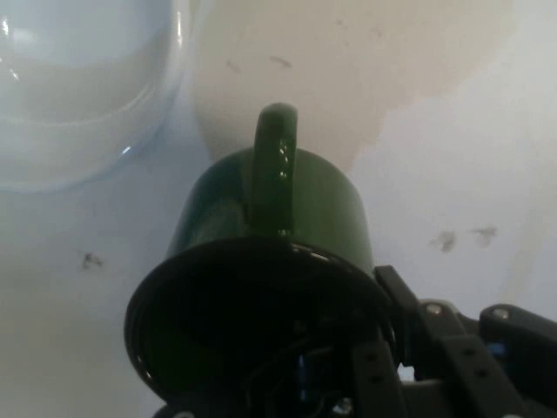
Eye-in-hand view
What's the camera's distance to the point at (446, 160)? A rough figure will do. Tell me briefly.
Answer: In this image, the depth of the point at (446, 160) is roughly 11 inches.
Estimate how far from the lens the point at (385, 64) is. A rough figure will do. Tell me briefly.
Answer: The distance from the camera to the point at (385, 64) is 10 inches.
Along the viewing direction, how far away is the point at (446, 273)? A rough figure will do. Tell me briefly.
Answer: In camera coordinates, the point at (446, 273) has a depth of 11 inches.
The point at (476, 266) is how far from the camera? A rough figure will do. Tell me briefly.
Answer: The depth of the point at (476, 266) is 11 inches.
Is distance camera to the point at (443, 285) smaller than 30 inches? Answer yes or no.
Answer: yes
